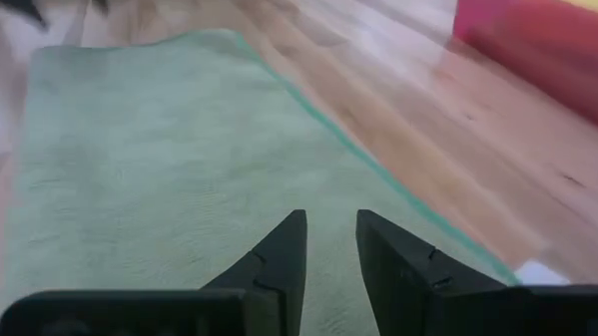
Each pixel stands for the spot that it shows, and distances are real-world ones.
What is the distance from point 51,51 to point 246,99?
0.694 ft

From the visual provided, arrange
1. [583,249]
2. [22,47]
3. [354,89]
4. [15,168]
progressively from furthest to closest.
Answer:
[22,47] → [354,89] → [15,168] → [583,249]

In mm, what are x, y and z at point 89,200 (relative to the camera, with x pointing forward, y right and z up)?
(172, -112, -18)

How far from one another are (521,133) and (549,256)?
112 millimetres

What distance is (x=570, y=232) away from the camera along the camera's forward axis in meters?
0.167

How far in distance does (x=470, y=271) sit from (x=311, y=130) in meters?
0.170

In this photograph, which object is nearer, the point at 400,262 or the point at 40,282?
the point at 400,262

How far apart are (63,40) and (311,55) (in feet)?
0.838

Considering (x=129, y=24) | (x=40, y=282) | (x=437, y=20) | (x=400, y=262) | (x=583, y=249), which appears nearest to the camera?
(x=400, y=262)

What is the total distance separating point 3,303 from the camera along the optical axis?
0.131 m

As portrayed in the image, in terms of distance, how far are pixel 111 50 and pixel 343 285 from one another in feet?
1.036

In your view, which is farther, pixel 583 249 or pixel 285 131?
pixel 285 131

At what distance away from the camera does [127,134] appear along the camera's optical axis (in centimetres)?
21.7

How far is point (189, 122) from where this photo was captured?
0.751 ft

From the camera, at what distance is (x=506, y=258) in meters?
0.154

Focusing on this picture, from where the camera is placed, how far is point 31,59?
0.295m

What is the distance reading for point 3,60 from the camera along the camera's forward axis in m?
0.291

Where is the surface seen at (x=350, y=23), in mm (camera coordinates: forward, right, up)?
(397, 64, 178)

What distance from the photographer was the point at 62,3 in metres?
0.416

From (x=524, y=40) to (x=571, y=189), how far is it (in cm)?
17.6

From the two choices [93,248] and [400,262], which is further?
[93,248]

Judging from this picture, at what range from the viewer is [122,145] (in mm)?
208

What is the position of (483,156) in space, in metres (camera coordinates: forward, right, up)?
(0.212, 0.122, 0.008)
